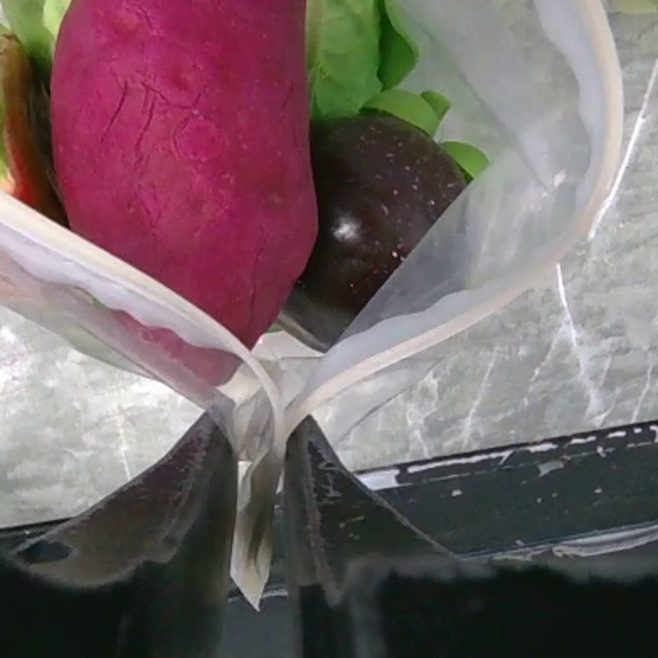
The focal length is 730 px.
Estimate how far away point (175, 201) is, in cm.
13.7
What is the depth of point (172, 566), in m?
0.073
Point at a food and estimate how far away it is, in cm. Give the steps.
Position in the image: (180, 64)
Opposite edges: (55, 139), (307, 133)
Apparent size = √((307 - 55)² + (139 - 133)²) = 252 px
True size ≈ 5.0 cm
Distance = focal length · true size / apparent size = 730 · 5.0 / 252 = 14.5 cm
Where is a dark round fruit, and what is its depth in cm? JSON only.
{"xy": [389, 179], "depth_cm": 17.4}
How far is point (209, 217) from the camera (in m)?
0.138
